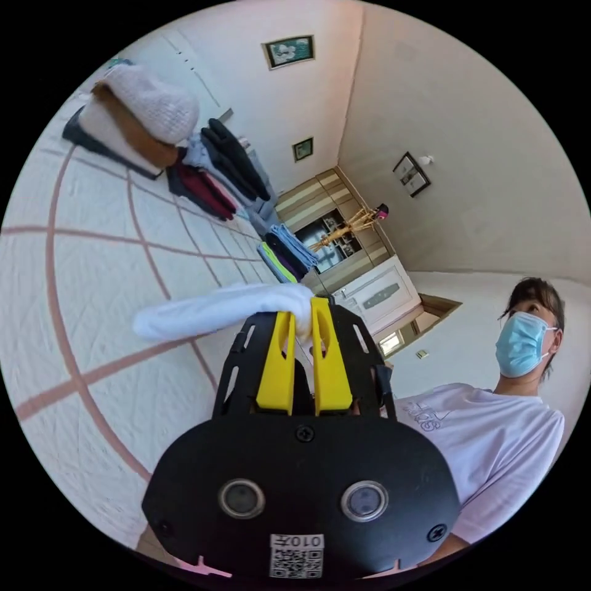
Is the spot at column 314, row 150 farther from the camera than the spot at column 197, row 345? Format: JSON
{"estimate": true}

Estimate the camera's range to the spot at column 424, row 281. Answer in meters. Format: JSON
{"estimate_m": 3.18}

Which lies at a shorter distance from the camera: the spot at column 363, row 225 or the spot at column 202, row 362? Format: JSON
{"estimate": "spot at column 202, row 362"}

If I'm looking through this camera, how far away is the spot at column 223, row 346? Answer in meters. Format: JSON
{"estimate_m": 0.39}

